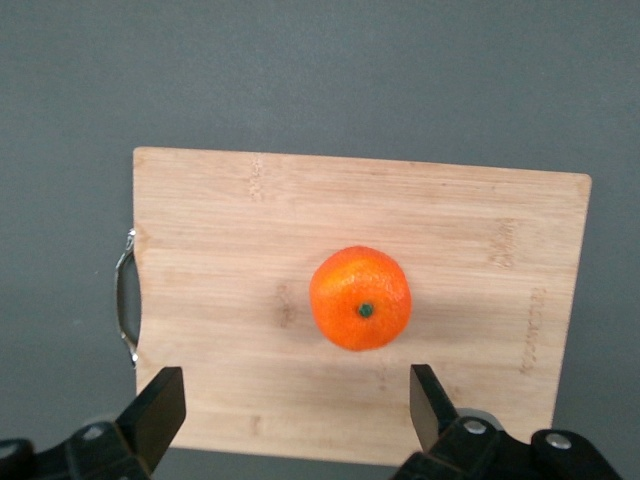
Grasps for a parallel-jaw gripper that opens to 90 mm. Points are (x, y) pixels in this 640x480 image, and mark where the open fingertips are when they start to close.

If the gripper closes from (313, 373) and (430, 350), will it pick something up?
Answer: No

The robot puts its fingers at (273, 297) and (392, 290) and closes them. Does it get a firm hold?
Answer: No

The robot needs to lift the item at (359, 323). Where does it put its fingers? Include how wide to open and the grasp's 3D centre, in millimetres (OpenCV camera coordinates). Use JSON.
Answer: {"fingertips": [[296, 302], [421, 282]], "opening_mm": 86, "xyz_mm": [24, 33, 265]}

